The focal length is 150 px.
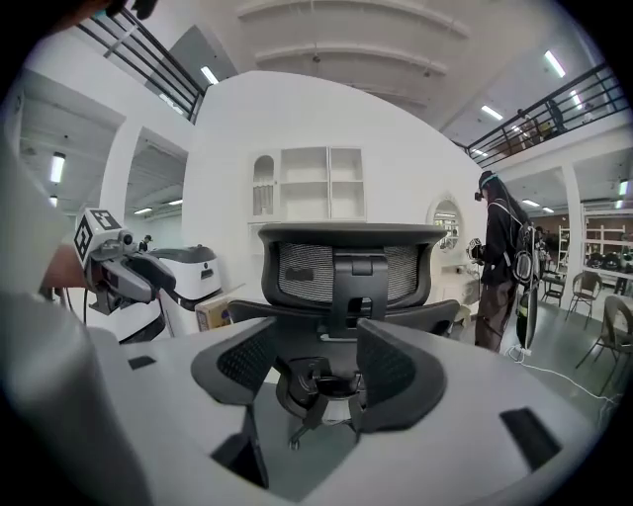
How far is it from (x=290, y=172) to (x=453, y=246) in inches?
74.77

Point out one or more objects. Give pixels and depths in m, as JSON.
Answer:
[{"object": "chair", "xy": [346, 268], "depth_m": 0.150}]

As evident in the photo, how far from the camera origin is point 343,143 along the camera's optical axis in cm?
128.6

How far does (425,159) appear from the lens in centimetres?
127.2

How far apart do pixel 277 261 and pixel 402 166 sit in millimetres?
1623

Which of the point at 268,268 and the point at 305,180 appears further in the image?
the point at 305,180

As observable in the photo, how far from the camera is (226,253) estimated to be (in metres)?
1.405

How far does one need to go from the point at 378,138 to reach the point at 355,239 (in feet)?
5.537

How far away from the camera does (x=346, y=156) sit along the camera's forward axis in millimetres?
1230

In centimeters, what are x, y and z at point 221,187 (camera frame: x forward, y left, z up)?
(138.0, 104.1, 65.8)

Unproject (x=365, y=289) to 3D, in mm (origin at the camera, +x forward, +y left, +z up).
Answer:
(149, -50, -43)

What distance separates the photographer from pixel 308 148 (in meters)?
1.142

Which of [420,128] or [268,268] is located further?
[420,128]

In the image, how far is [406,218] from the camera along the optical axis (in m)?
1.320

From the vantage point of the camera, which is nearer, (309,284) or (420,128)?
(309,284)

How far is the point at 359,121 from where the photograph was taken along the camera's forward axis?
126.8 centimetres

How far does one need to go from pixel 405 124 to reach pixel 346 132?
2.419 ft

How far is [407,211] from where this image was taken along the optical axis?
131.5cm
